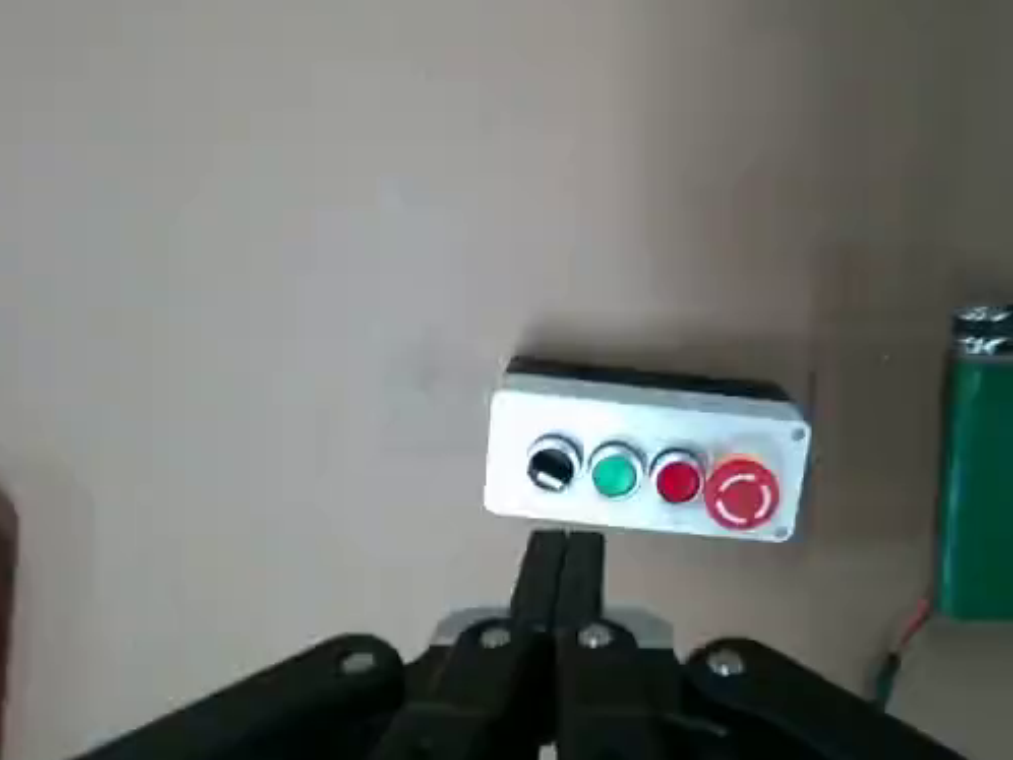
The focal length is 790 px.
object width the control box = 7.8 centimeters
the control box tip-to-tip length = 16.9 centimeters
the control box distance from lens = 41.9 centimeters
